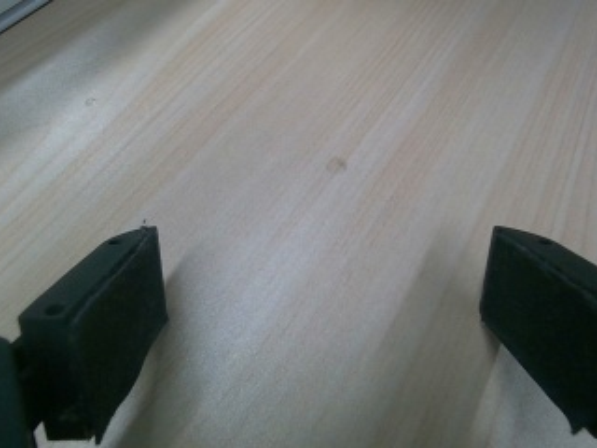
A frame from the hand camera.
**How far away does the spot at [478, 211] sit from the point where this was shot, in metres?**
0.125 metres

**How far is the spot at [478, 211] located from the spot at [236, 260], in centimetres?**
7.4 centimetres

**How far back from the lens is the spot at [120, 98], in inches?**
5.4 inches

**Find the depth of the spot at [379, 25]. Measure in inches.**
6.4 inches

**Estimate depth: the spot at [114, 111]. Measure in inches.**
5.3 inches

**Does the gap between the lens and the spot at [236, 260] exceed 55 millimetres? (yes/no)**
Yes

